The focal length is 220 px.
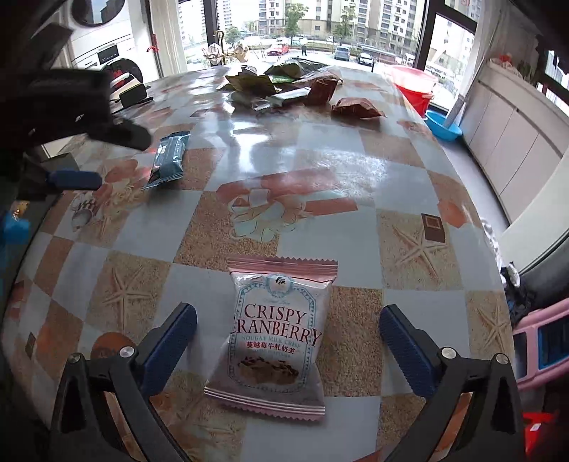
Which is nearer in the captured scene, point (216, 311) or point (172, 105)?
point (216, 311)

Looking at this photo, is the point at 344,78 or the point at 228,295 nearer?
the point at 228,295

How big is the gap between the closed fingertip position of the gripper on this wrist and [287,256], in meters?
0.029

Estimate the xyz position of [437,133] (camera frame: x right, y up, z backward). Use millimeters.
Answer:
(1166, 846, -1243)

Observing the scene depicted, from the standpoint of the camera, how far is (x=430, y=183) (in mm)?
169

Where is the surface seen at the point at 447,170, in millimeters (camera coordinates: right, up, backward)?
(176, 79, -184)

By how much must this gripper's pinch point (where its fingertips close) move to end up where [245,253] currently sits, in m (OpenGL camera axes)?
(-0.026, 0.030, -0.002)

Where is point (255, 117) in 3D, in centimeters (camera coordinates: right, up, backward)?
(-3.7, 15.0, -22.9)

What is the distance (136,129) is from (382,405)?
0.712ft

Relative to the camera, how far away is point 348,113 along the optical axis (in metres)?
0.229

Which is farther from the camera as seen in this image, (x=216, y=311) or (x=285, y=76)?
(x=285, y=76)

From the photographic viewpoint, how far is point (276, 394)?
81 millimetres

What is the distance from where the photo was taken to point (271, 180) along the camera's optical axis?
0.542 ft

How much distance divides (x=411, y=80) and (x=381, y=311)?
1.690m

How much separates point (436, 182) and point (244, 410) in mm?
234

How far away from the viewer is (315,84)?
9.31 inches

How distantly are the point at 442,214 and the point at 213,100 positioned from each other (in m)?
0.335

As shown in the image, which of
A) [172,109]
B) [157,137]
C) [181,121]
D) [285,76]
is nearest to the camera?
[157,137]

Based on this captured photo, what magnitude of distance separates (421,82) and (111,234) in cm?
178.2

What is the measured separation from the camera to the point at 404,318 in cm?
8.8

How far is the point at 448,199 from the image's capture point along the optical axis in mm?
158

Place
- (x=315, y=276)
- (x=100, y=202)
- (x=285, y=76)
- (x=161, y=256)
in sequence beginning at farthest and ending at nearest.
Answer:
(x=285, y=76) > (x=100, y=202) > (x=161, y=256) > (x=315, y=276)

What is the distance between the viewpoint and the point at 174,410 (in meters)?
0.079

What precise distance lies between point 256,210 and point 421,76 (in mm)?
1753

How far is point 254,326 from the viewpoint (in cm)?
8.9

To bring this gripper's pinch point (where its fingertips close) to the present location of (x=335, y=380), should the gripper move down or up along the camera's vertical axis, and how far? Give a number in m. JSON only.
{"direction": "down", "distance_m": 0.032}

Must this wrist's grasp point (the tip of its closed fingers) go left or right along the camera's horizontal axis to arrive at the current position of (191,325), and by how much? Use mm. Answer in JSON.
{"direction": "left", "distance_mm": 50}
